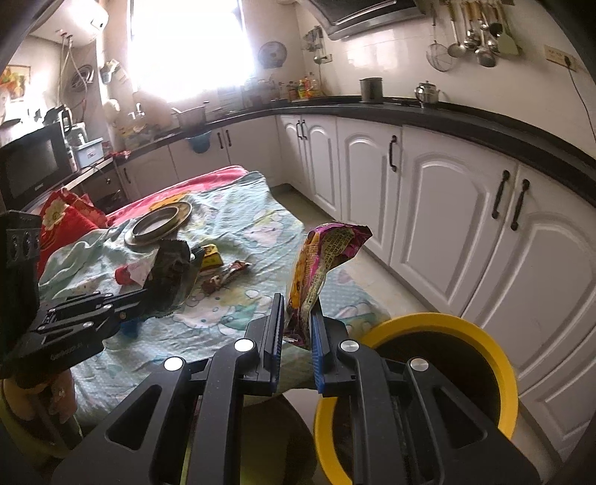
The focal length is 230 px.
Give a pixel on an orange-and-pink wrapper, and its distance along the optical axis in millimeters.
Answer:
(320, 269), 113 millimeters

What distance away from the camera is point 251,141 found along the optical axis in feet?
5.184

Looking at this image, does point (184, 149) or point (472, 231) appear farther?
point (184, 149)

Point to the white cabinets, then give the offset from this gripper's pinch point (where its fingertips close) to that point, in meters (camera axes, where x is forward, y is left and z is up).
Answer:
(439, 209), offset (0.459, -0.433, 0.144)

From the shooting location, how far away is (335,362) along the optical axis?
76 mm

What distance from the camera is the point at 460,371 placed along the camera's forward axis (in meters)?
0.241

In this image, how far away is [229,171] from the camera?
2.588 ft

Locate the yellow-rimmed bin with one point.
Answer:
(499,358)

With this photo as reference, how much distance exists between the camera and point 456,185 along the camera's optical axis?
1.636 feet

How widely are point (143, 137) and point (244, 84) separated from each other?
40.93 inches

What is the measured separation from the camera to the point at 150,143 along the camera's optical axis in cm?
129.6

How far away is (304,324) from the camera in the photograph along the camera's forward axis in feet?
0.349

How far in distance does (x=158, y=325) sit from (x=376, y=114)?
83.7 centimetres

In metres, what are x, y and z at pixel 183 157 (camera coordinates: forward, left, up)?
(1.438, 0.821, 0.635)

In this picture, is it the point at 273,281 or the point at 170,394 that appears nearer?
the point at 170,394

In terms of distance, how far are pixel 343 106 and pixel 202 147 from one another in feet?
3.482

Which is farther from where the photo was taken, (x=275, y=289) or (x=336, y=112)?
(x=336, y=112)

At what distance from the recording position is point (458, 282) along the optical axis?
23.14 inches

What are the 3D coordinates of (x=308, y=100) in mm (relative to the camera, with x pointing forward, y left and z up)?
(1162, -72, 860)

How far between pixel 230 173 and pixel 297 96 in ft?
5.199
